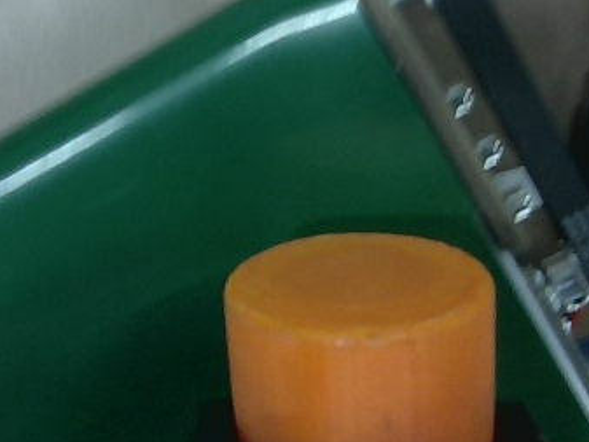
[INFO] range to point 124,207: 161 mm.
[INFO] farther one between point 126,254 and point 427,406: Point 126,254.
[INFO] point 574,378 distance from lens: 168 mm.
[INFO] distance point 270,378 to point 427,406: 24 mm.
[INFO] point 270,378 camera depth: 129 mm.
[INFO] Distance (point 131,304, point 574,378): 92 mm.
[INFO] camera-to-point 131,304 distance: 168 mm.
